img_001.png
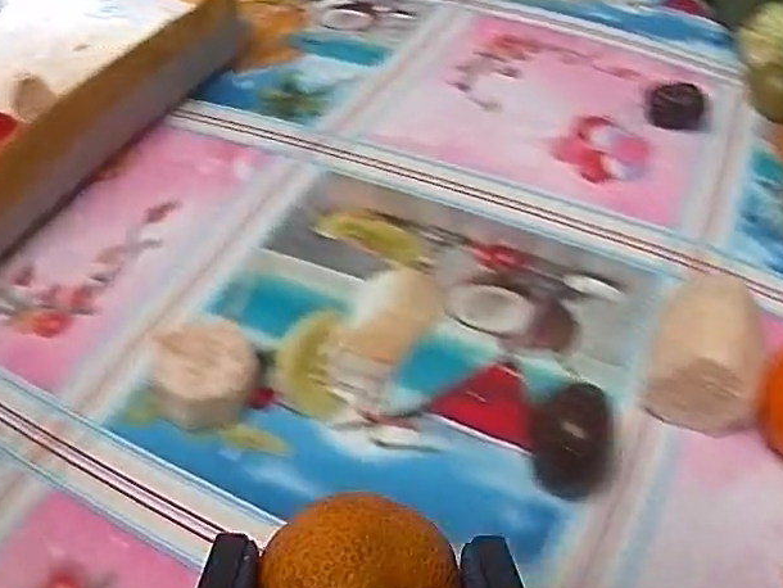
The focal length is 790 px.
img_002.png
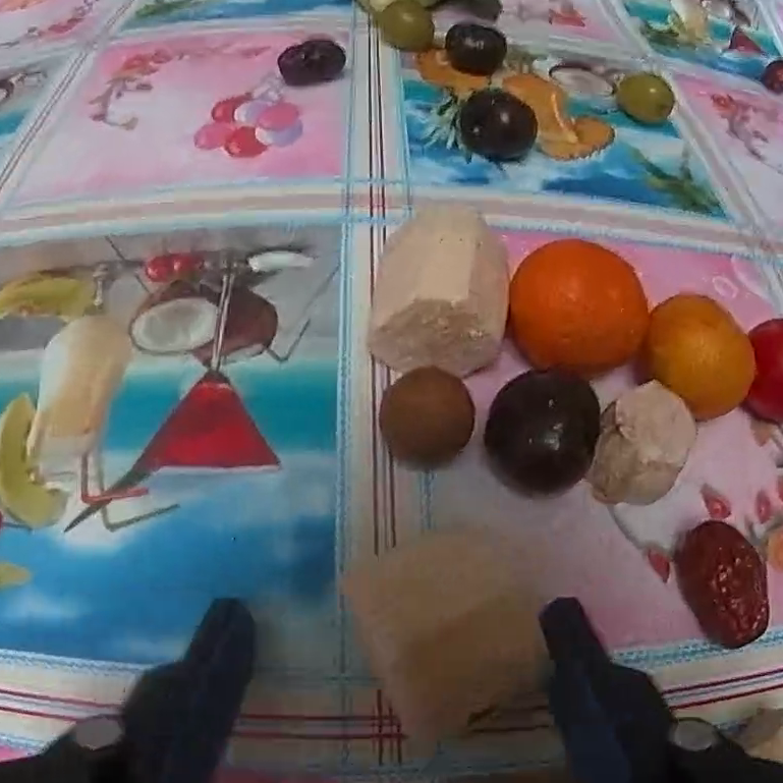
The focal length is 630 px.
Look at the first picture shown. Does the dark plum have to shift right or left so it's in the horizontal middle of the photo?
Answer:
left
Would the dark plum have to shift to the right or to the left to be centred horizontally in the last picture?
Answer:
left
